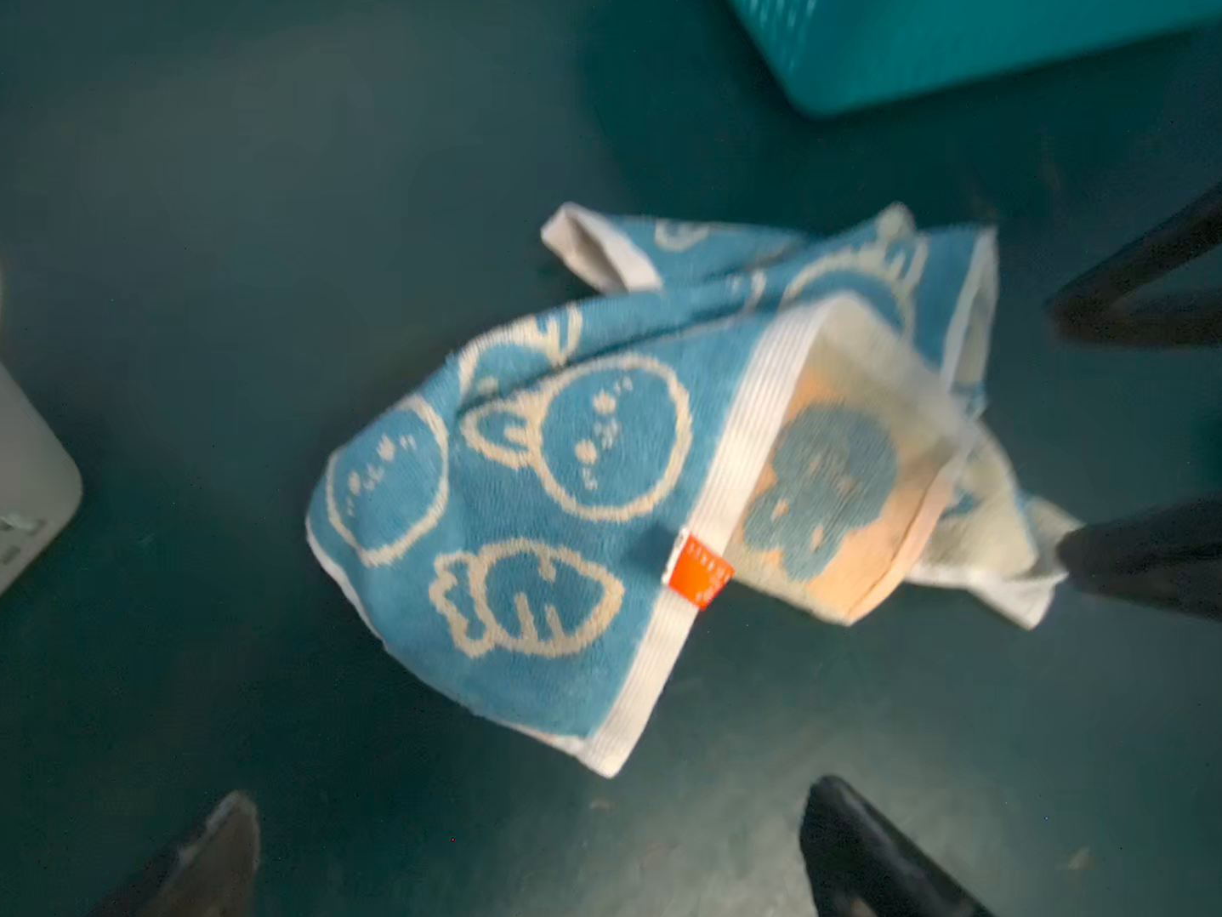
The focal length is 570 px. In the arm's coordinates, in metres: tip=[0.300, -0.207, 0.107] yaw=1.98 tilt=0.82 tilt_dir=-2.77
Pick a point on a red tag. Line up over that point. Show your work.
Red tag: pixel (699, 574)
Spot straight below the gripper: (512, 735)
Gap right in the image ≈ 0.054 m
Gap up in the image ≈ 0.042 m
Image right, in the arm's axes = (cos(yaw), sin(yaw)) = (cos(1.98), sin(1.98)) = (-0.398, 0.917)
Image up, in the arm's axes = (-sin(yaw), cos(yaw)) = (-0.917, -0.398)
Move = gap right × image right + gap up × image up = 0.054 × (-0.398, 0.917) + 0.042 × (-0.917, -0.398) = (-0.060, 0.033) m
Goal = tip + move = (0.300, -0.207) + (-0.060, 0.033) = (0.240, -0.174) m
Distance to move = √((-0.060)² + 0.033²) = 0.068 m
Lined up before the move (within 0.02 m)? 0.068 ≥ 0.02, so no
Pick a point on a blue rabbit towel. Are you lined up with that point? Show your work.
Blue rabbit towel: pixel (750, 401)
Spot straight below the gripper: (512, 735)
Gap right in the image ≈ 0.069 m
Gap up in the image ≈ 0.086 m
Image right, in the arm's axes = (cos(yaw), sin(yaw)) = (cos(1.98), sin(1.98)) = (-0.398, 0.917)
Image up, in the arm's axes = (-sin(yaw), cos(yaw)) = (-0.917, -0.398)
Move = gap right × image right + gap up × image up = 0.069 × (-0.398, 0.917) + 0.086 × (-0.917, -0.398) = (-0.106, 0.029) m
Goal = tip + move = (0.300, -0.207) + (-0.106, 0.029) = (0.194, -0.178) m
Distance to move = √((-0.106)² + 0.029²) = 0.110 m
Lined up (within 0.02 m)? 0.110 ≥ 0.02, so no
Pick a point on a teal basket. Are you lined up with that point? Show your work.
Teal basket: pixel (886, 8)
Spot straight below the gripper: (512, 735)
Gap right in the image ≈ 0.151 m
Gap up in the image ≈ 0.253 m
Image right, in the arm's axes = (cos(yaw), sin(yaw)) = (cos(1.98), sin(1.98)) = (-0.398, 0.917)
Image up, in the arm's axes = (-sin(yaw), cos(yaw)) = (-0.917, -0.398)
Move = gap right × image right + gap up × image up = 0.151 × (-0.398, 0.917) + 0.253 × (-0.917, -0.398) = (-0.292, 0.038) m
Goal = tip + move = (0.300, -0.207) + (-0.292, 0.038) = (0.008, -0.169) m
Distance to move = √((-0.292)² + 0.038²) = 0.294 m
Lined up (within 0.02 m)? 0.294 ≥ 0.02, so no
